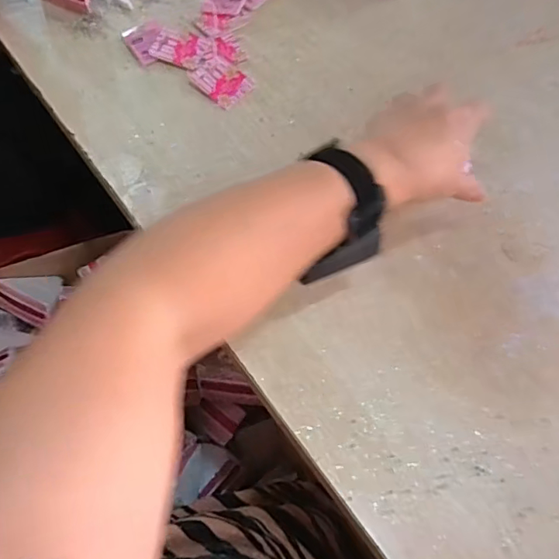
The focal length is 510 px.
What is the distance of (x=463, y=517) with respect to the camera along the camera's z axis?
379 mm

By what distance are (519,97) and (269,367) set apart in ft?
1.283

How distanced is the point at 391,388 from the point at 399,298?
0.257 feet

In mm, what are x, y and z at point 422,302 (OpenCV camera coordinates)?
(116, 20, 452)

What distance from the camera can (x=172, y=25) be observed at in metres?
0.596

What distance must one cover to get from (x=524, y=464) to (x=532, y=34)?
475 millimetres

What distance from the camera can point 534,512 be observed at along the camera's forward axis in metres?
0.383

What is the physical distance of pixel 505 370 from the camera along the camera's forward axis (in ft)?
1.420

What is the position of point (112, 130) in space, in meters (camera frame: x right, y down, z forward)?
(-0.179, -0.157, 0.520)

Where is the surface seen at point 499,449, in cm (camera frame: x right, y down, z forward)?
(15.7, 12.5, 40.2)

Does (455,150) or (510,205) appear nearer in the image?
(455,150)

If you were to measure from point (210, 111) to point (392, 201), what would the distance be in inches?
10.76

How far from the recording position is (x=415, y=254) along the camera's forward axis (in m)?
0.470

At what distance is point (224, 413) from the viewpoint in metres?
0.614

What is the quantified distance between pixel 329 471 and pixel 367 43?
1.528 ft

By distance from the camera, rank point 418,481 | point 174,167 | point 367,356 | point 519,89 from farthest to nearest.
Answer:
point 519,89
point 174,167
point 367,356
point 418,481

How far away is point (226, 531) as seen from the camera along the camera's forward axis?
1.468ft

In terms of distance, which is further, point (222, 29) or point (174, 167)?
point (222, 29)

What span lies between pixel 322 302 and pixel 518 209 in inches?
8.17

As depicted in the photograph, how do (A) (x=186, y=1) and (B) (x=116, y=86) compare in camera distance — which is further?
(A) (x=186, y=1)

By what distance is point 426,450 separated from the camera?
39.8 centimetres

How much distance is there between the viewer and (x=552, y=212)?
509 mm

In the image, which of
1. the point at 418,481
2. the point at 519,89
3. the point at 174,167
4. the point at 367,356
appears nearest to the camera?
the point at 418,481
